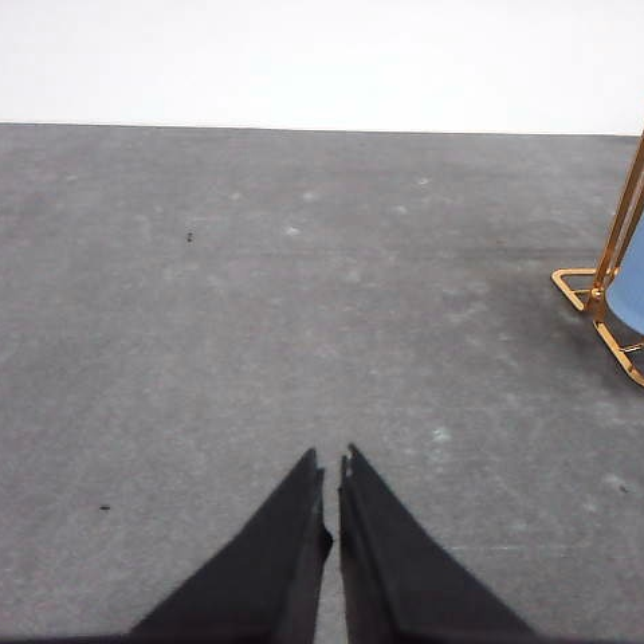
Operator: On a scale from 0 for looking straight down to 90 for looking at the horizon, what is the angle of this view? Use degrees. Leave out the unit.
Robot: 56
